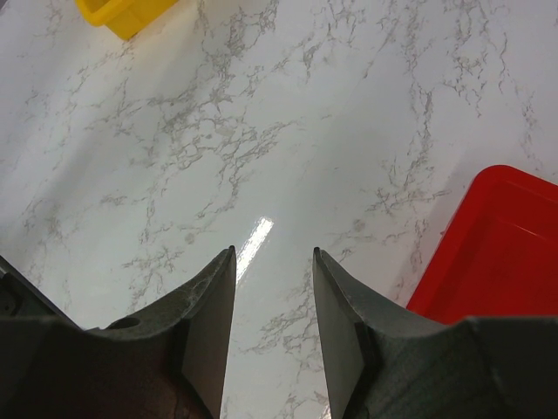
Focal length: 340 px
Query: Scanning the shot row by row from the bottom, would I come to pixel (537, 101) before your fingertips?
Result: No.
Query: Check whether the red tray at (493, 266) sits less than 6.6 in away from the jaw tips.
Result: No.
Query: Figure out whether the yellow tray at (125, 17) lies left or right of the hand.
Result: left
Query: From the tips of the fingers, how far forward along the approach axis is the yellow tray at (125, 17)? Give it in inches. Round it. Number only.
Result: 16
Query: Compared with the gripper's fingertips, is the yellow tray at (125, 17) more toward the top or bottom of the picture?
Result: Top.
